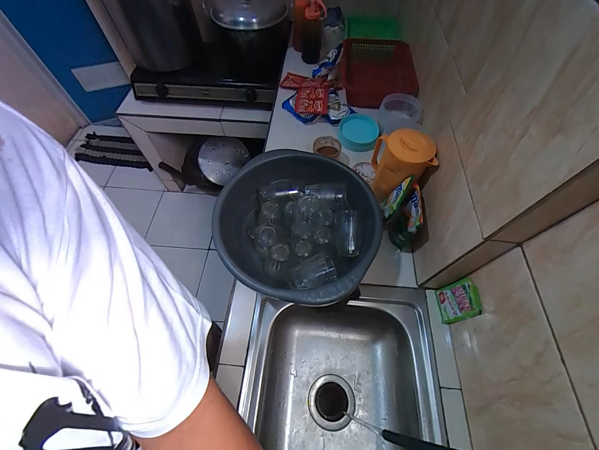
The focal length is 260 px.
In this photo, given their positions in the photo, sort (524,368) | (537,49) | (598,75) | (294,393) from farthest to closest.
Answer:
(294,393), (524,368), (537,49), (598,75)

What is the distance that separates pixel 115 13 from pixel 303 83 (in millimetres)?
797

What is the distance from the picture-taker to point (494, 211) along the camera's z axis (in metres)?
0.392

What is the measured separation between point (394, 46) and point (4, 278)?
140.2cm

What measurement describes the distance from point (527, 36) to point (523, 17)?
0.037 metres

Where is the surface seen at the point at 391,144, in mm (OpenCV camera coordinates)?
(217, -189, 609)

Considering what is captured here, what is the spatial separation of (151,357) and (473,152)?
0.552 meters

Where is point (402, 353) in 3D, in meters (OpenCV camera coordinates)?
(0.251, 0.314, 0.631)

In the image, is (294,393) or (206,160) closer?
(294,393)

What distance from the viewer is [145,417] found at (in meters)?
0.213

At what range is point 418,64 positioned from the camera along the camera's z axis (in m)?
0.969

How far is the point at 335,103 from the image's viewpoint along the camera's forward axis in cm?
94.9

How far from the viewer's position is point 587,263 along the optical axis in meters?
0.310

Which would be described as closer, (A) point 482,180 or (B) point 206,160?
(A) point 482,180

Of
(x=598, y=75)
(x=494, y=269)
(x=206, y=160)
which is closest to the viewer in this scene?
(x=598, y=75)

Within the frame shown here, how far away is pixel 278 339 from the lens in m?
0.656

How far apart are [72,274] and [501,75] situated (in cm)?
58.3

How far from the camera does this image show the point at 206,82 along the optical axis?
1.148 meters

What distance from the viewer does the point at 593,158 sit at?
0.262m

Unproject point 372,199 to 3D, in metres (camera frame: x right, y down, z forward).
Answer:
(0.157, -0.054, 0.554)

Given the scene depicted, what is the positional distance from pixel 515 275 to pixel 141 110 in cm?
151.8

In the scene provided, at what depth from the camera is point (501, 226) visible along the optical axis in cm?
37.8

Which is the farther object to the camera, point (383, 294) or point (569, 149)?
point (383, 294)
